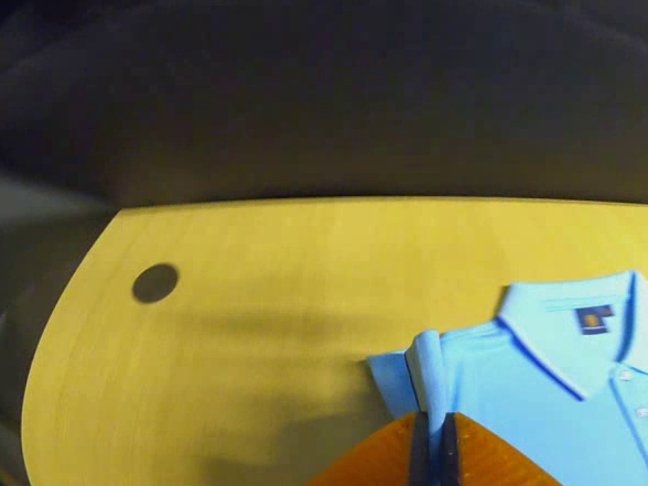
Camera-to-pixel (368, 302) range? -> 0.265 metres
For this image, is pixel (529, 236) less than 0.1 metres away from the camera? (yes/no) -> no
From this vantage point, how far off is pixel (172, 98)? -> 0.237 metres
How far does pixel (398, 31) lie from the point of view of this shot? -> 0.190 metres
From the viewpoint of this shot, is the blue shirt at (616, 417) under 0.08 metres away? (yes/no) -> no
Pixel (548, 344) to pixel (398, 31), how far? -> 0.272 metres
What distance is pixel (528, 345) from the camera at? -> 0.209 metres
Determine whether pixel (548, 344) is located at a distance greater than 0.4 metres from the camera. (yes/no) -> no
